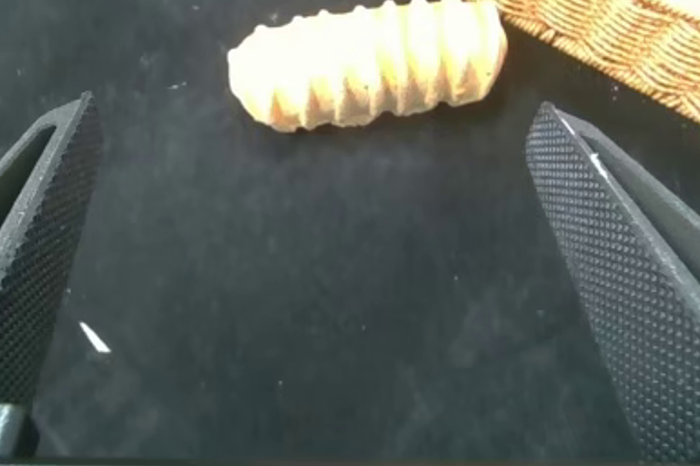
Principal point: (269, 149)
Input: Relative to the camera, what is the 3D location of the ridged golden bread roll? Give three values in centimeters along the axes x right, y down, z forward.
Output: (3.2, -4.0, 29.9)
